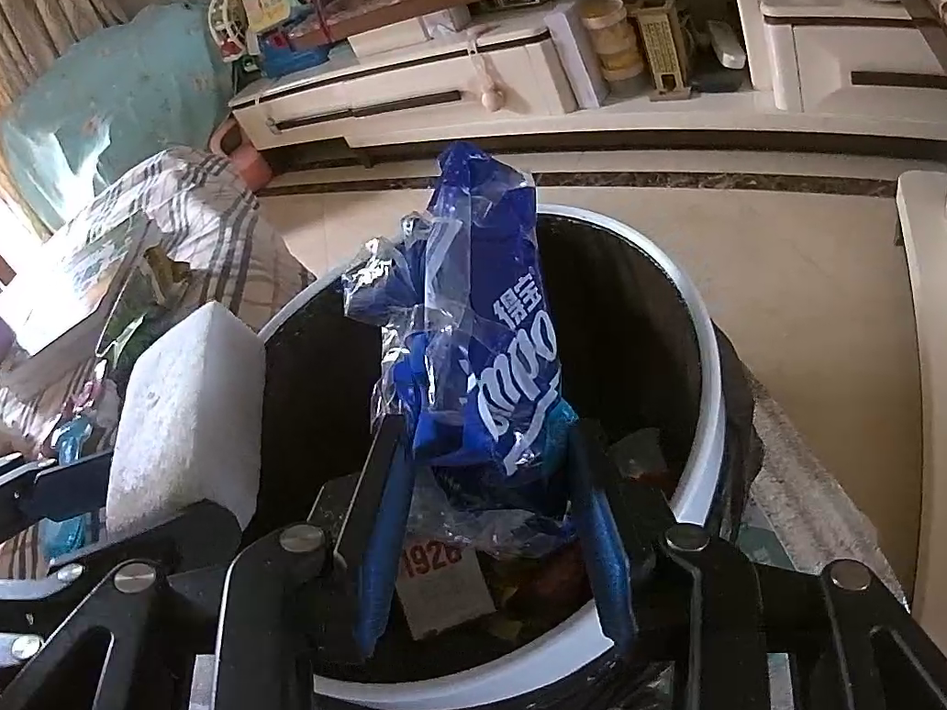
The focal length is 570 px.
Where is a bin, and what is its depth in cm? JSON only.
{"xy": [635, 333], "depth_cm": 23.6}
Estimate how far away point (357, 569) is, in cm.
7.4
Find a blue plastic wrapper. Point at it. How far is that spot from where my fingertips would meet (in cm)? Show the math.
Where the fingertips would meet: pixel (485, 441), depth ~ 12.9 cm
Blue plastic wrapper: pixel (457, 291), depth ~ 12.3 cm
Ahead = object depth - fingertip depth = 12.3 - 12.9 = -0.6 cm
Right of the fingertips ~ -0.6 cm
Down from the fingertips ~ -3.5 cm
Total distance = sqrt(ahead**2 + right**2 + down**2) = sqrt((-0.6)**2 + (-0.6)**2 + (-3.5)**2) = 3.6 cm
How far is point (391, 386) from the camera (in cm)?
12.1
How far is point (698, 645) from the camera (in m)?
0.055
